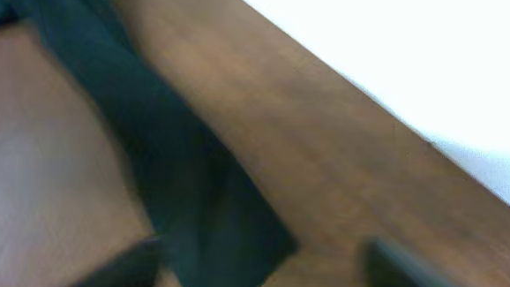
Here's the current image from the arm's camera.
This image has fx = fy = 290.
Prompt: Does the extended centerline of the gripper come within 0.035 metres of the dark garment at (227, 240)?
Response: Nope

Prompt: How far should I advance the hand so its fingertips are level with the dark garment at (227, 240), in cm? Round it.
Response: 9

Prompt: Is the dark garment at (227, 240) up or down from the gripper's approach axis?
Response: down

